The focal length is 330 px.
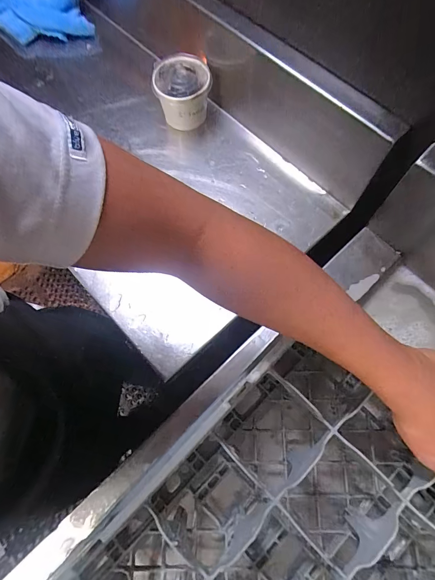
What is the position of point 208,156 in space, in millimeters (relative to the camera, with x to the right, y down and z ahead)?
(-17, -242, 595)

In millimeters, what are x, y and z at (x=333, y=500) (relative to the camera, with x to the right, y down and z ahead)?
(155, 282, 440)

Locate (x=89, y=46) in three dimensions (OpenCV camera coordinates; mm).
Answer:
(-260, -496, 671)

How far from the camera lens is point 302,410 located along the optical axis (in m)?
0.474

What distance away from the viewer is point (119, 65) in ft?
2.374

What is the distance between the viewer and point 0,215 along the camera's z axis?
17.0cm

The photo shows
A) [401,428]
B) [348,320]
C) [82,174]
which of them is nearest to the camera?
[82,174]

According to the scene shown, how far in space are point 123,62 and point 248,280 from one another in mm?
715

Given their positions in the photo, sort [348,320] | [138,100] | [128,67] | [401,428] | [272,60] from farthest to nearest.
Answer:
[128,67] → [138,100] → [272,60] → [401,428] → [348,320]

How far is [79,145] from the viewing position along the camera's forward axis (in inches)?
7.60

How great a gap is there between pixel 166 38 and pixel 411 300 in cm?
65.0

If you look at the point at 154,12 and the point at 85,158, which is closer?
the point at 85,158

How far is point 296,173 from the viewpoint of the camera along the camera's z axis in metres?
0.571

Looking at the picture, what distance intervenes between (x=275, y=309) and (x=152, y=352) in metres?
0.272

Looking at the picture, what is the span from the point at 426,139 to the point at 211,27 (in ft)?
1.190

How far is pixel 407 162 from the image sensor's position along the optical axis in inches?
16.42

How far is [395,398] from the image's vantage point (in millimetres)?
286

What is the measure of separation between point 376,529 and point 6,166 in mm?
439

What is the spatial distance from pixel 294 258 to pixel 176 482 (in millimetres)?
339

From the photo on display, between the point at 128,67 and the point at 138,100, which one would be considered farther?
the point at 128,67

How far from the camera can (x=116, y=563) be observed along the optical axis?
0.387 meters

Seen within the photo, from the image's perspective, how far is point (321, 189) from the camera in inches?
22.22
